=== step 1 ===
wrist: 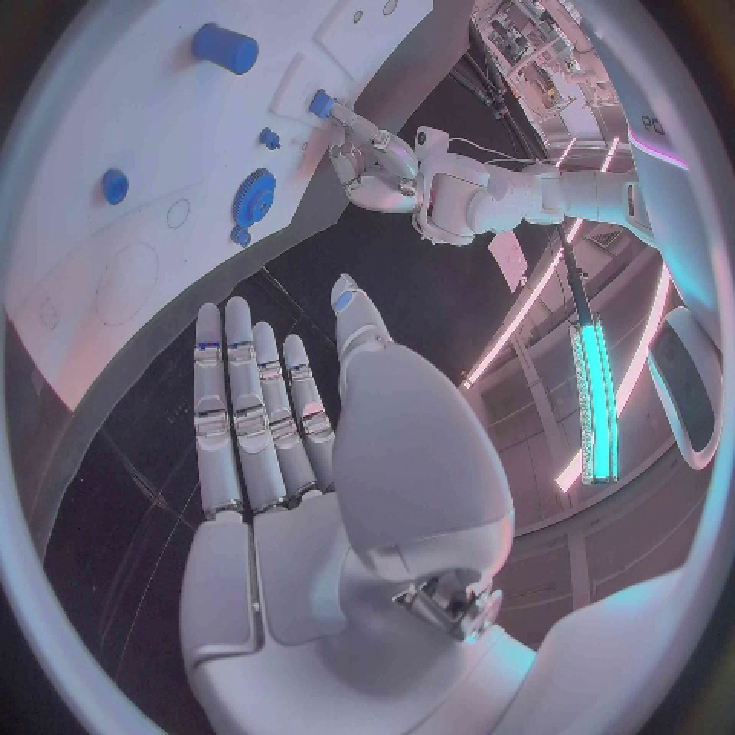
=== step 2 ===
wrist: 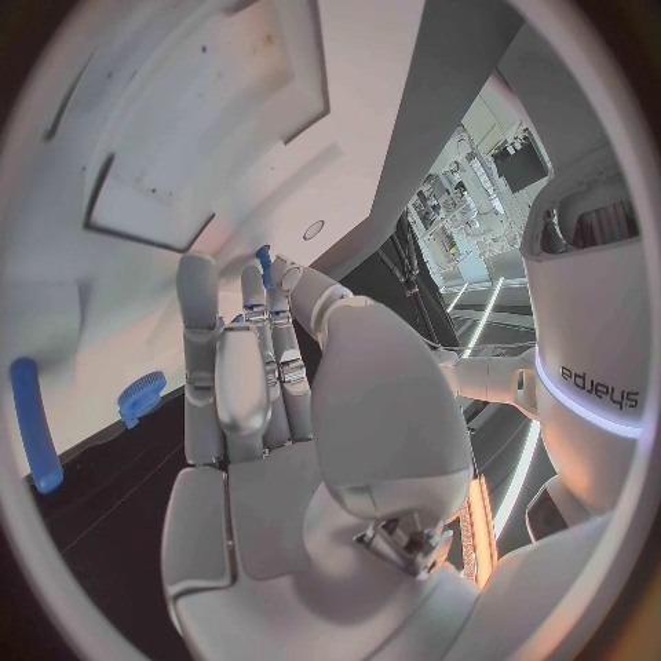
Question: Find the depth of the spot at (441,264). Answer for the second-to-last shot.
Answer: ~93.7 cm

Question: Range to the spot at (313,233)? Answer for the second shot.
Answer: ~17.0 cm

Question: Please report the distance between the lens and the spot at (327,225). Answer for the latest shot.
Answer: ~18.0 cm

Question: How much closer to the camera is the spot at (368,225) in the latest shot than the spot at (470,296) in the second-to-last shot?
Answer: 70.2 cm

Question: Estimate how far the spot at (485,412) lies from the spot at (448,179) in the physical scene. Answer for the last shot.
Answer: ~344.9 cm

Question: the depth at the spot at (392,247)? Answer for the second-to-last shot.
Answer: ~88.7 cm

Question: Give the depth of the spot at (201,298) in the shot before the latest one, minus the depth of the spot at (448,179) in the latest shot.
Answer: -213.4 cm

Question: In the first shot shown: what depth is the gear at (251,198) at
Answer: ~18.0 cm

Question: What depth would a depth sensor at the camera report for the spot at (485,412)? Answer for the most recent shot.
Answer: ~258.8 cm

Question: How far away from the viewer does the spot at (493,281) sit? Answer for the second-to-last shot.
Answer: ~97.6 cm

